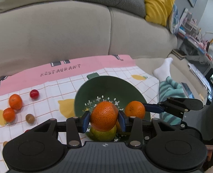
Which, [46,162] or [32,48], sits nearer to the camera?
[46,162]

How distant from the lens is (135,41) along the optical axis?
23.70 inches

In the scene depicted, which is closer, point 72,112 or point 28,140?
point 28,140

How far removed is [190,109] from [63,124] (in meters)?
0.20

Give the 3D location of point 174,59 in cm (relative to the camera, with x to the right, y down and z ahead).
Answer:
(70.7, -28.6, 88.6)

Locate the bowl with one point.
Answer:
(111,85)

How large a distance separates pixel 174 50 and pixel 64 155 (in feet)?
4.10

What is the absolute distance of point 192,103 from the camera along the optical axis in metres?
0.15

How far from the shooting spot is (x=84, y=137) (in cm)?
23.3

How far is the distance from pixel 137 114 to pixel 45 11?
48.4 centimetres

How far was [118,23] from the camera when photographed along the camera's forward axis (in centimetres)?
49.2

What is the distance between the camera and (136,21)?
0.55 meters

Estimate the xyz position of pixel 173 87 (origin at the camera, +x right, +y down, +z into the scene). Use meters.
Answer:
(0.278, 0.003, 0.369)

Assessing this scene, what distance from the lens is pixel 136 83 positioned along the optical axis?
442mm

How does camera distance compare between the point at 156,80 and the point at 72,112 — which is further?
the point at 156,80

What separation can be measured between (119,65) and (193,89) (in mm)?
680

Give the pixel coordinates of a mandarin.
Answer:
(104,116)

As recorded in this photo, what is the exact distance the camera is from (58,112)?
0.26m

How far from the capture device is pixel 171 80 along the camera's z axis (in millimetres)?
390
